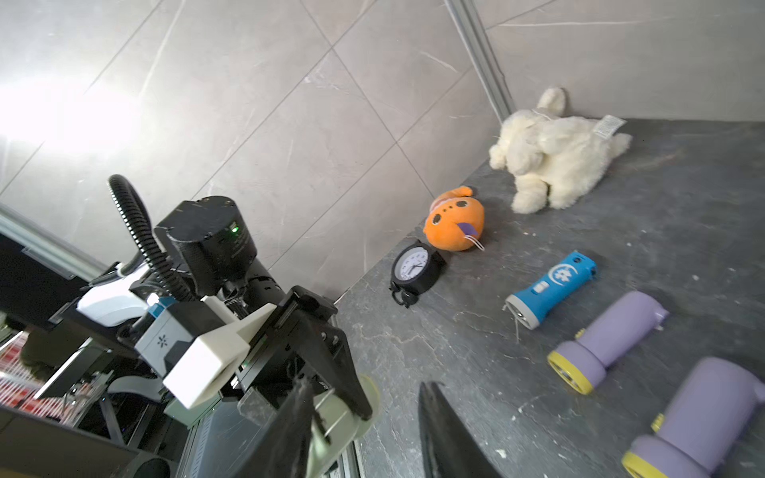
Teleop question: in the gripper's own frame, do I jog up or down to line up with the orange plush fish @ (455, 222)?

down

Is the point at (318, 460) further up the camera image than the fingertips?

no

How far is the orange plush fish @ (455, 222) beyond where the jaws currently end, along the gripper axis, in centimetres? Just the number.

39.8

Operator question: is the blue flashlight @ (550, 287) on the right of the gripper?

yes

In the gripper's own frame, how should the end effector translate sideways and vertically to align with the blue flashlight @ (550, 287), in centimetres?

24.2 to the right and 12.6 down

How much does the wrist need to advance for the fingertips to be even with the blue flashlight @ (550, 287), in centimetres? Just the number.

23.3

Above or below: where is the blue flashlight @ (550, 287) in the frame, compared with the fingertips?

above

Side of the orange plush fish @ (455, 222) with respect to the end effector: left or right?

right

